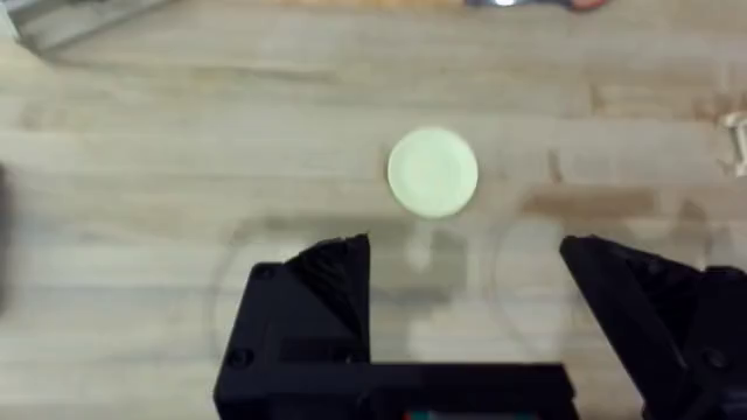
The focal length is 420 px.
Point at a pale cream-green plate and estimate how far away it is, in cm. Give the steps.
Location: (432, 169)
Edges: (433, 127), (433, 217)
Size in the image = 217 - 127 = 90 px
Physical size ≈ 11.6 cm
Distance = focal length × physical size / size in the image = 420 × 11.6 / 90 = 54.1 cm
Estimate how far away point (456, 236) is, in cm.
54.1
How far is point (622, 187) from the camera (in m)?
0.56
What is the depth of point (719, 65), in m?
0.59
